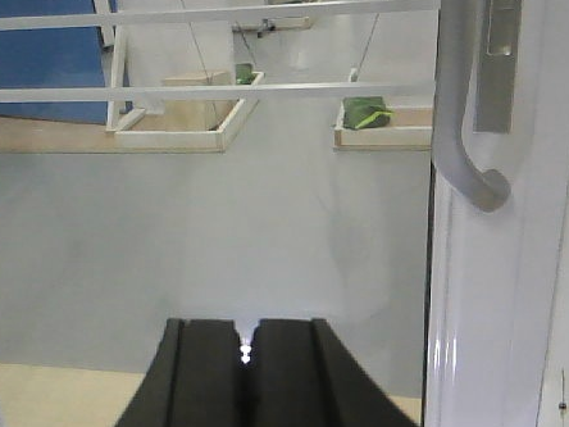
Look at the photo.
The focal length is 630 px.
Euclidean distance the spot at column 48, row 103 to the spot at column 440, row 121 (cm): 36.5
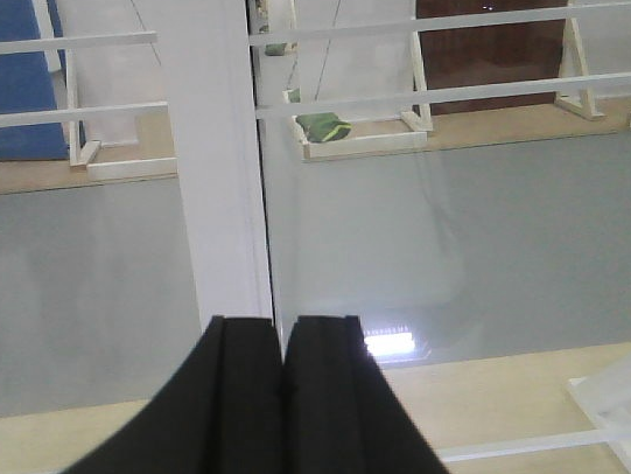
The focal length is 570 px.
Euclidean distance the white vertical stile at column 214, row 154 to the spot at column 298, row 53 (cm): 12.1
